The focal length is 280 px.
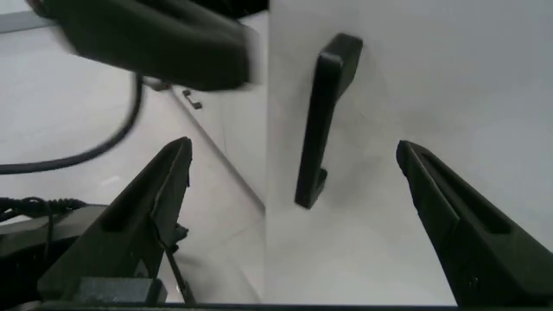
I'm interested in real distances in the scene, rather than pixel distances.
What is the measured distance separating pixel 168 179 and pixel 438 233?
3.60 inches

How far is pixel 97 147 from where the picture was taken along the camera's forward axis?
40.04 inches

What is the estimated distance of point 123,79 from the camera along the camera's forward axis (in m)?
1.30

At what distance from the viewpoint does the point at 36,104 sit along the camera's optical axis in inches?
46.11

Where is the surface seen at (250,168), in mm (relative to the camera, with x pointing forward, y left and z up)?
(690, 56, -32)

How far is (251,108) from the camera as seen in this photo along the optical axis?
556 mm

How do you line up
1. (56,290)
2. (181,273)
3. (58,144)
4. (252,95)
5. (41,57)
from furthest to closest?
(41,57) → (58,144) → (181,273) → (252,95) → (56,290)

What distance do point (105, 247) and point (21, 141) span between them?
1.31m

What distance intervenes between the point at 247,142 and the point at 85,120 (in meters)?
0.84

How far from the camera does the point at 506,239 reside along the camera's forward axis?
0.07 m

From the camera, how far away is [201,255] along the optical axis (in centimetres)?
75.5

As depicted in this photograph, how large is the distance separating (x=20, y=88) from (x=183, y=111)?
771mm

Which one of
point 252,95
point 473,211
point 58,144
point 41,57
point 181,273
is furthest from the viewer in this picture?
point 41,57

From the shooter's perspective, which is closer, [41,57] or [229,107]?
[229,107]

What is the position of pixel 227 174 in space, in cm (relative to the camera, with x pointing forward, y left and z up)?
(94.2, 15.2, -6.7)

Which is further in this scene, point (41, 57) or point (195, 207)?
point (41, 57)

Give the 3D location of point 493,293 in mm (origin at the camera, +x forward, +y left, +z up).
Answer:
(69, -55, -34)

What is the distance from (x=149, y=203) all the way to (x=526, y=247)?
0.332 feet

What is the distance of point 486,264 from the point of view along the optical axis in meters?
0.07

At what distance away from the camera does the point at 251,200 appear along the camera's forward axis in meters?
0.88

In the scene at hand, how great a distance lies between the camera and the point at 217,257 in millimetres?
752

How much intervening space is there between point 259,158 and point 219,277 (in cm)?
33.7
